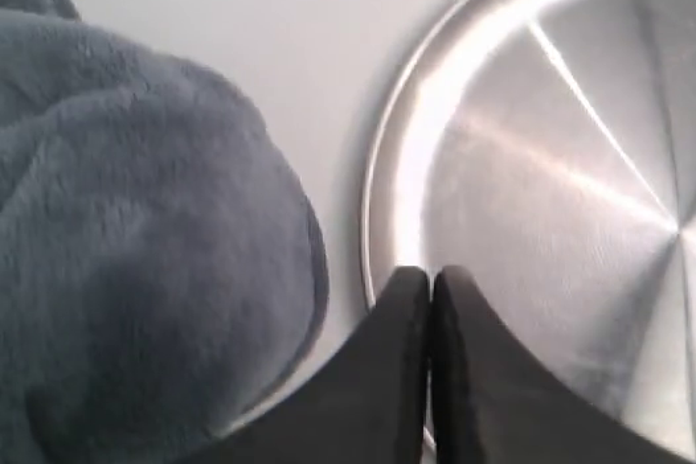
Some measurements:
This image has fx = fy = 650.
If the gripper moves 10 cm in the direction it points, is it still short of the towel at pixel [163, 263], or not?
no
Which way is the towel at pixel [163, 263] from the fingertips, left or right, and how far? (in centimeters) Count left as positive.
7.6
